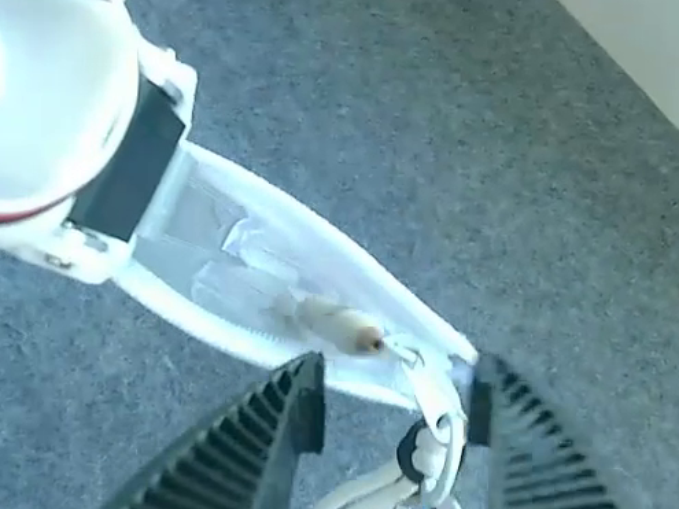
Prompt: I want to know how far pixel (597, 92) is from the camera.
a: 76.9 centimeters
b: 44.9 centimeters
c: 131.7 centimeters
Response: b

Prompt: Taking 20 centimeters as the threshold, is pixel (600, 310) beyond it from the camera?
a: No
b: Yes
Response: b

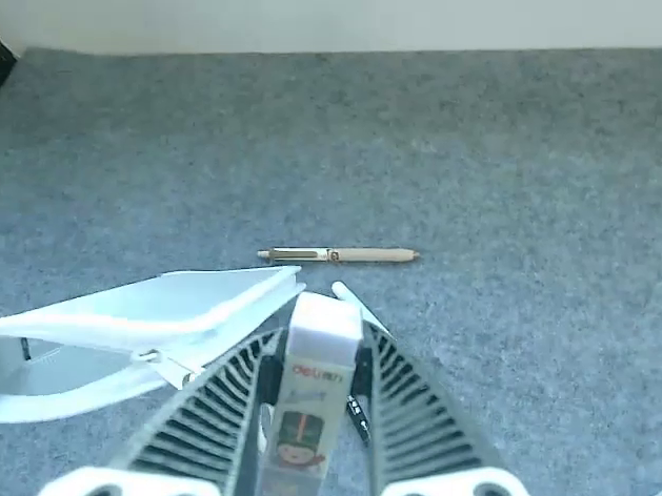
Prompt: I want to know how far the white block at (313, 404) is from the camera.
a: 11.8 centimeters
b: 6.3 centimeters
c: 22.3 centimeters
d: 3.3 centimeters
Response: a

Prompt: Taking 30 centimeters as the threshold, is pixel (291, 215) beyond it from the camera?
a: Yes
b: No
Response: a

